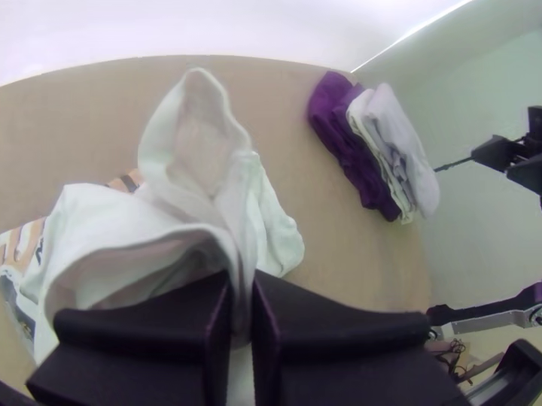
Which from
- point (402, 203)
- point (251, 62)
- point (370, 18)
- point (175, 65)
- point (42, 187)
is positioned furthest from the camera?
point (370, 18)

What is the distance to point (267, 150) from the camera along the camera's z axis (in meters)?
0.408

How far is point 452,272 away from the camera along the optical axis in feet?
3.654

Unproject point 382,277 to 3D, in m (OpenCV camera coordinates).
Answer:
(0.250, 0.162, 0.523)

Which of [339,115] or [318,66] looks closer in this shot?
[339,115]

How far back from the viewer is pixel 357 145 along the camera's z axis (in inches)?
18.89

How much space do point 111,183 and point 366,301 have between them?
1.605 feet

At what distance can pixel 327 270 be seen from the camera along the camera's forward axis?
0.424m

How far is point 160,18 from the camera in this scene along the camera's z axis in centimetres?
36.3

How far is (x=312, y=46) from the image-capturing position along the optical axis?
0.682 m

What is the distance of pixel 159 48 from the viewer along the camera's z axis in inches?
17.22

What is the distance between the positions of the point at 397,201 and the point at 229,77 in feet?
1.365

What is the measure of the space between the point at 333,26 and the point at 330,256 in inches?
24.66

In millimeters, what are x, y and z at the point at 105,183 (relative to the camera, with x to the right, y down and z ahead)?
(-186, -24, 251)

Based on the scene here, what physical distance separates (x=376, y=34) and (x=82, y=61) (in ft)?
2.868

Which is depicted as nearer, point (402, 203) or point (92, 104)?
point (92, 104)

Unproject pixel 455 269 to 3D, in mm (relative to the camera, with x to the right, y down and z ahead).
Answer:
(999, 342, 1103)

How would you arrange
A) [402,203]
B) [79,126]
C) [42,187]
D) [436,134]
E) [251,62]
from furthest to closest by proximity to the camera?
[436,134], [402,203], [251,62], [79,126], [42,187]

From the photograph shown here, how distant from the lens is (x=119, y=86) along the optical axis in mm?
283

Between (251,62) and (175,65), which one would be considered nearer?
(175,65)

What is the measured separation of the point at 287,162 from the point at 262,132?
2.53 inches

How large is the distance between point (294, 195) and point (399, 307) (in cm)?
41.4

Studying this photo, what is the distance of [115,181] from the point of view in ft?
0.836
